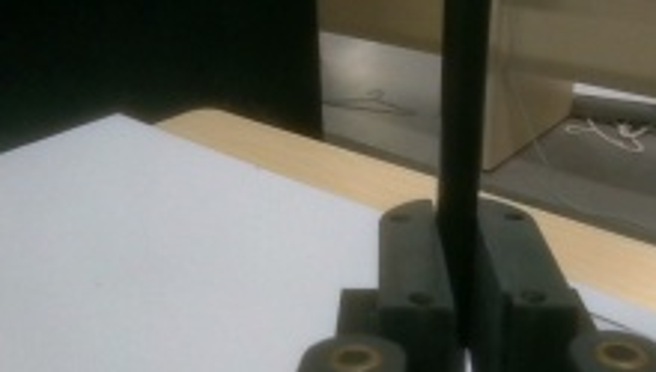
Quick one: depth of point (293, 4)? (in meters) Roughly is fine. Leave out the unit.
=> 1.32
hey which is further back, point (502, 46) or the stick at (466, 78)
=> point (502, 46)
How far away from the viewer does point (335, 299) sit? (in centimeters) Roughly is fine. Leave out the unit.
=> 36
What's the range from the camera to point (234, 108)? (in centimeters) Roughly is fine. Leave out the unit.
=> 127
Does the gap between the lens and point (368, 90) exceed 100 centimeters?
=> yes
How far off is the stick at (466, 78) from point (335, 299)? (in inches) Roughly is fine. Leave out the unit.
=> 11
